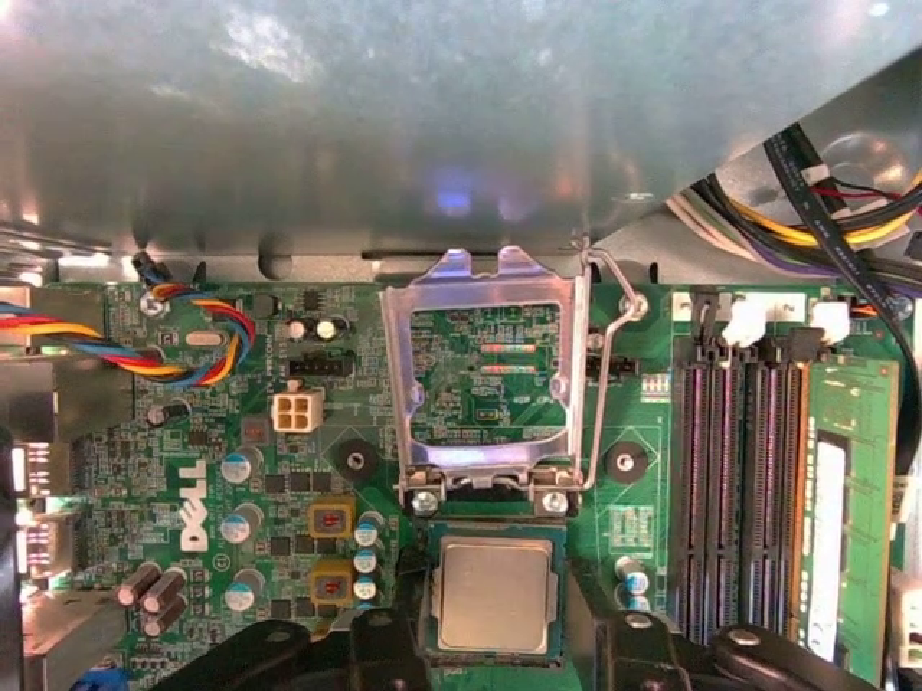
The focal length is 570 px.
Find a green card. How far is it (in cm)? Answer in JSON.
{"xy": [849, 506], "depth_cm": 13.2}
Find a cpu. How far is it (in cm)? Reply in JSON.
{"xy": [497, 593], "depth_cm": 15.3}
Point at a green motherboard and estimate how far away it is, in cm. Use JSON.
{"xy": [216, 459], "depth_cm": 16.1}
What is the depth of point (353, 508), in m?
0.158
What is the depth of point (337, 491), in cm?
16.2
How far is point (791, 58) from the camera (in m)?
0.042
